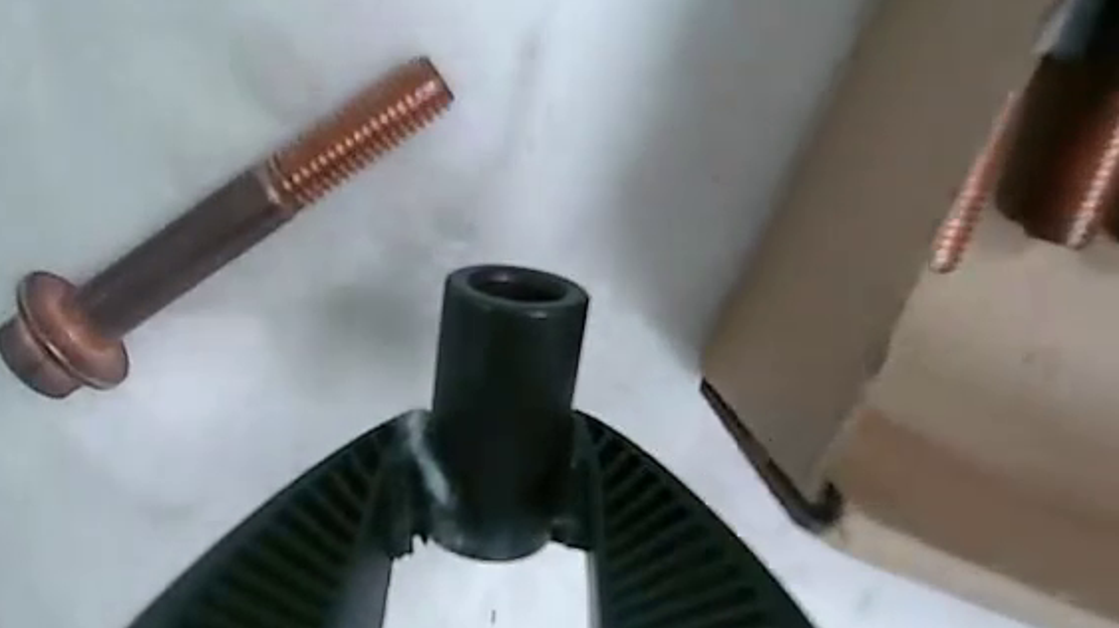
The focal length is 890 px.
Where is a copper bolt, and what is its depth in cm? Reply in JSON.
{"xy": [60, 344], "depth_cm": 12.6}
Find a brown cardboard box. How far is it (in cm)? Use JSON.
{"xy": [927, 414], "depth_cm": 13.9}
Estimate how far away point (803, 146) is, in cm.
13.2
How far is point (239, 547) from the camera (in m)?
0.101
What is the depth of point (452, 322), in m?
0.112
